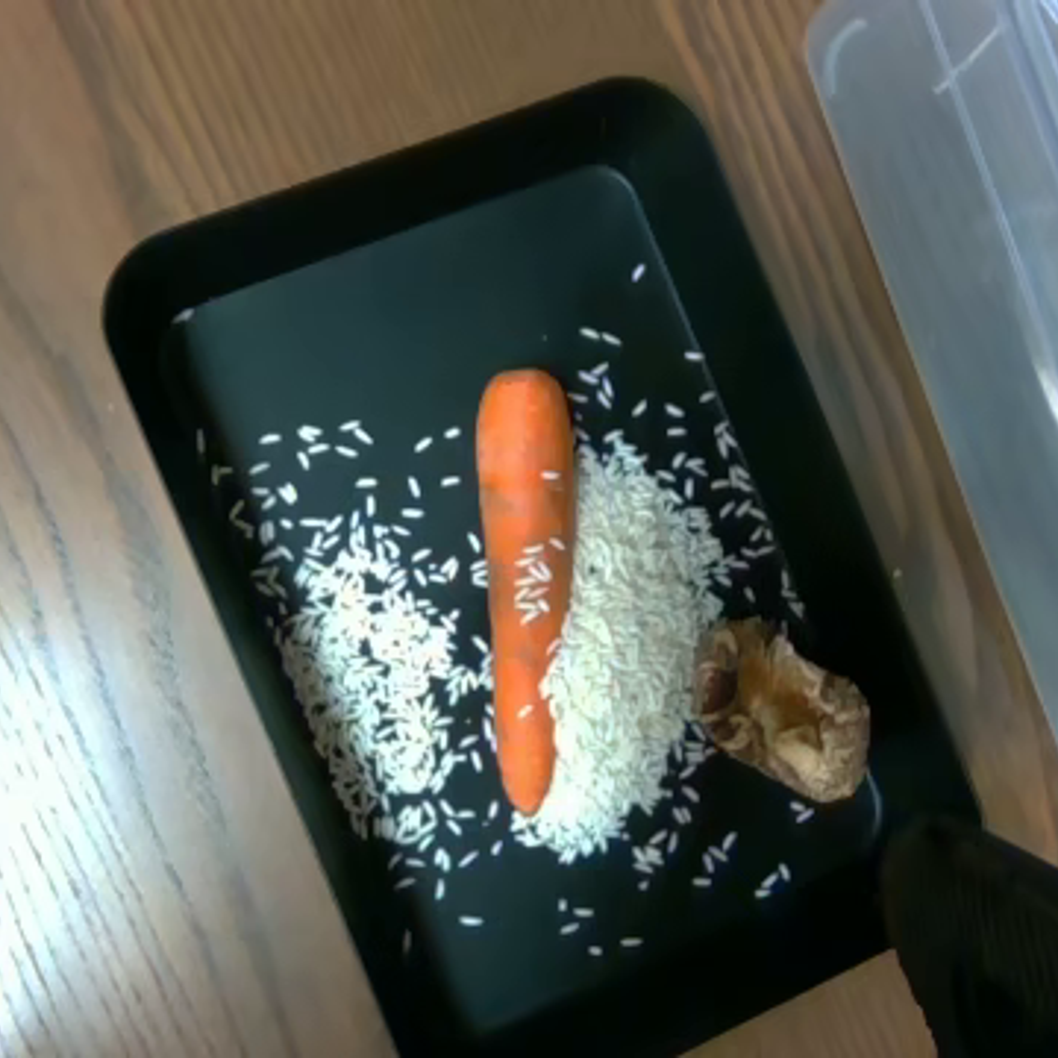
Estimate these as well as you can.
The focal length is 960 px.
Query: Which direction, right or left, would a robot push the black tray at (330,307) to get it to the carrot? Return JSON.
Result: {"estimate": "right"}
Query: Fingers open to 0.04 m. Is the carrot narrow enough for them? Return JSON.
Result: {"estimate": true}
